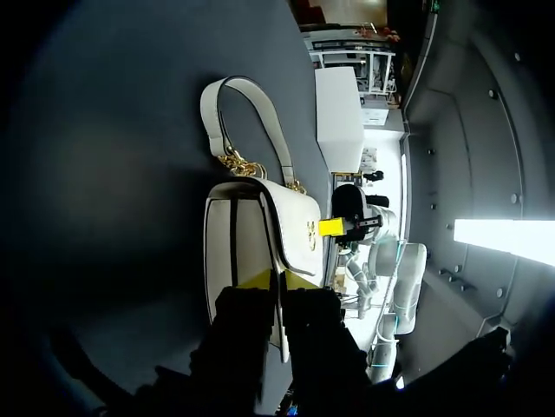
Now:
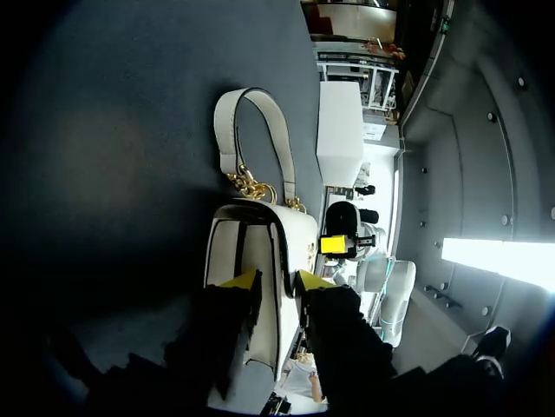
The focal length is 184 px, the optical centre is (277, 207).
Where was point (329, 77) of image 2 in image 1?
[326, 66]
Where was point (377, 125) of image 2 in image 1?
[380, 110]
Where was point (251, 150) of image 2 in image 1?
[243, 137]
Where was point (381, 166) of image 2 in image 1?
[387, 151]
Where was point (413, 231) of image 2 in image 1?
[424, 214]
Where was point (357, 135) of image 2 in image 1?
[357, 118]
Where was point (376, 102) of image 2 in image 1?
[377, 87]
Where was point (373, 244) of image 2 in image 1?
[379, 224]
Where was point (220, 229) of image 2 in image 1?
[213, 209]
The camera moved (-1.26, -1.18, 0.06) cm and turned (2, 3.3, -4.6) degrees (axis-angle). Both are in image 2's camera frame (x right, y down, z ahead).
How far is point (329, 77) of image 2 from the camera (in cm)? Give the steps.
Match in image 1: (326, 66)
Lens distortion: too large to triangulate
Estimated depth ≈ 284.8 cm
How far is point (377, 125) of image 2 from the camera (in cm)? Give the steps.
Match in image 1: (380, 110)
Lens distortion: too large to triangulate
Estimated depth ≈ 367.1 cm
